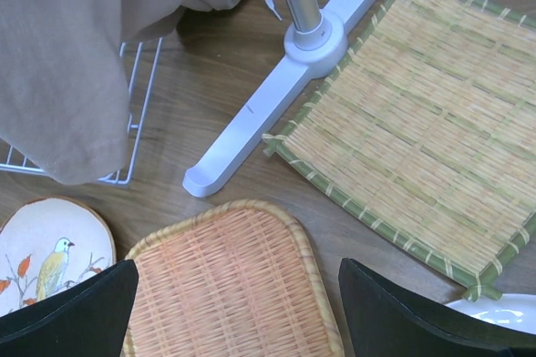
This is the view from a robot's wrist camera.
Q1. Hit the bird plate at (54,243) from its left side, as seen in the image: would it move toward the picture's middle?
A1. yes

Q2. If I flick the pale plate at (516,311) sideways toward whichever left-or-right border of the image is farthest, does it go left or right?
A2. left

